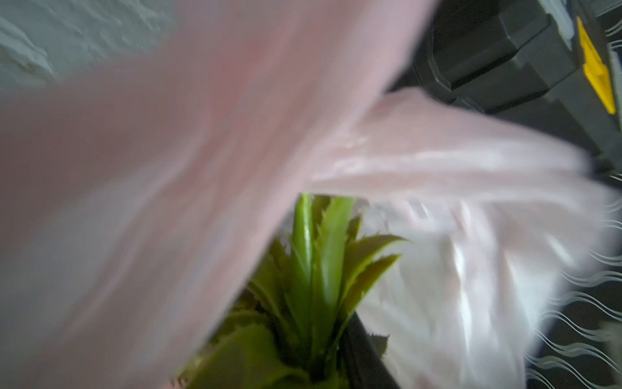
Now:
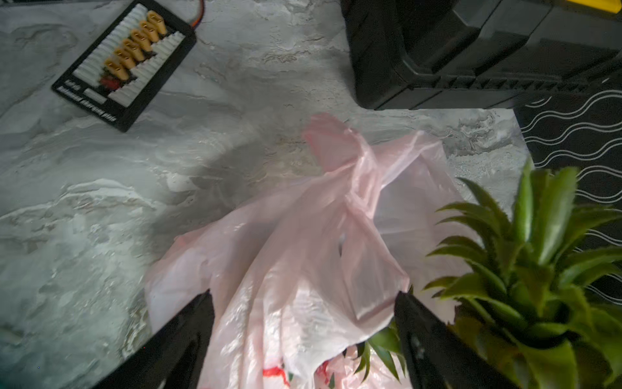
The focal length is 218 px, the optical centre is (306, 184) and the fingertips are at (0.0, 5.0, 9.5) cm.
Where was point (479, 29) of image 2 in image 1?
[516, 50]
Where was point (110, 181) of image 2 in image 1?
out of view
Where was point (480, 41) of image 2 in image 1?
[511, 65]
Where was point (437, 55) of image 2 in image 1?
[461, 68]
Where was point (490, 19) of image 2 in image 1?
[529, 45]
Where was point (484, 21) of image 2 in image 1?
[523, 43]
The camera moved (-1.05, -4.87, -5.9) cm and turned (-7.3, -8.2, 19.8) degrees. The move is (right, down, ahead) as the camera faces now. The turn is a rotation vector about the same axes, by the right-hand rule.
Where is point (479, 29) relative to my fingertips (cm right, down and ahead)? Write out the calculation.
Match in image 1: (516, 50)
Lens distortion: small
With the camera's turn undone = (516, 50) rotated by (7.3, 8.2, -19.8) degrees = (534, -112)
Disparity in y = -112 - 29 = -141 px
Pixels from centre = -112 - 184 = -296 px
Depth = (focal length · move down - pixels from centre · move ahead) / disparity = (218 · (-4.87) - (-296) · (-5.9)) / (-141) = (-1061.66 - 1746.4) / (-141) = -2808.06 / (-141) = 19.9 cm
Right of the camera ≈ 15.9 cm
Down from the camera ≈ -13.3 cm
From the fingertips = (right, down, depth) - fingertips = (15.9, -13.3, 19.9) - (0.0, 5.0, 9.5) = (15.9, -18.3, 10.4) cm
Between the fingers? no
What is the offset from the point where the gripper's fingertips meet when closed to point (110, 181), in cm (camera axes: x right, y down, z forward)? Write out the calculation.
Match in image 1: out of view, so can't triangulate
Depth ≈ 23.3 cm
Right of the camera = (x - centre x) · depth / focal length = (110 - 306) · 23.3 / 218 = -20.9 cm
Down from the camera = (y - centre y) · depth / focal length = (181 - 184) · 23.3 / 218 = -0.3 cm
From the fingertips = (right, down, depth) - fingertips = (-20.9, -0.3, 23.3) - (0.0, 5.0, 9.5) = (-20.9, -5.3, 13.8) cm
Between the fingers? no
